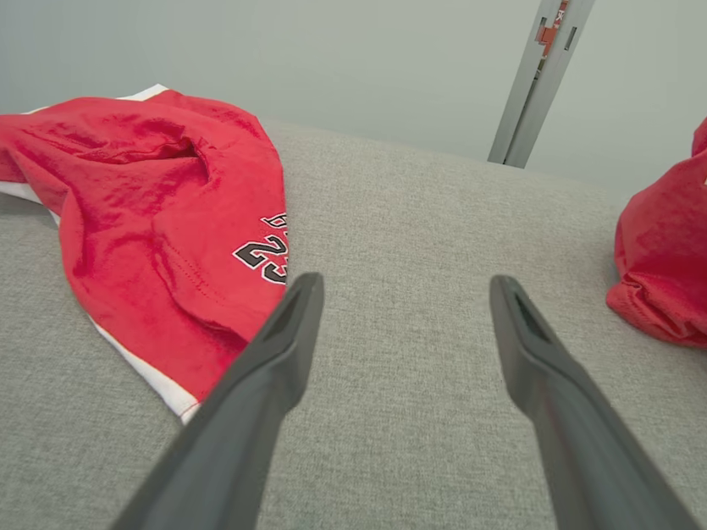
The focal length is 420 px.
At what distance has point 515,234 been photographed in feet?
1.042

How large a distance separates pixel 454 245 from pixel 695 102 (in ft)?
2.262

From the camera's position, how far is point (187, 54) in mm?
723

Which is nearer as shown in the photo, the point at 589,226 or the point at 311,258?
the point at 311,258

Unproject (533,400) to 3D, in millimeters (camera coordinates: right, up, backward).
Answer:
(34, -26, -75)

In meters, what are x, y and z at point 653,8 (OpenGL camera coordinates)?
(0.466, 0.401, -0.585)

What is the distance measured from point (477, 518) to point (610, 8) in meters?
0.748

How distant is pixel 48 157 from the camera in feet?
0.867

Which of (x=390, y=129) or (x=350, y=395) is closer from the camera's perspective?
(x=350, y=395)

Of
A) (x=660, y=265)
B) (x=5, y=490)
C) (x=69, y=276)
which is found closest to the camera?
(x=5, y=490)

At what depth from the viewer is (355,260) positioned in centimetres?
27.0

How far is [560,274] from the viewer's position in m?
0.284

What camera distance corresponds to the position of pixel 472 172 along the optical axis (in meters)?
0.416

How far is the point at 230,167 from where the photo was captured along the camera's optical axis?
0.288 metres

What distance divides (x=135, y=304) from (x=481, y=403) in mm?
180

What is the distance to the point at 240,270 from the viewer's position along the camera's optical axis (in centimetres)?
23.4

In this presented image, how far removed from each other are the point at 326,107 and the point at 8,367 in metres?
0.650

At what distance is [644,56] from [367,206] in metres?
0.632

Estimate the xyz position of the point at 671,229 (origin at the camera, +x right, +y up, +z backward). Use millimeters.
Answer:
(190, 22, -228)

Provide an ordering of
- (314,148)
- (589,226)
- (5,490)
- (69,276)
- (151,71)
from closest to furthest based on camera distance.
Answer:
(5,490) < (69,276) < (589,226) < (314,148) < (151,71)

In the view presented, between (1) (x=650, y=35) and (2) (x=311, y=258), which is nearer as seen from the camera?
(2) (x=311, y=258)

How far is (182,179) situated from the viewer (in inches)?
11.25

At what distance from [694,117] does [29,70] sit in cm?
119.2
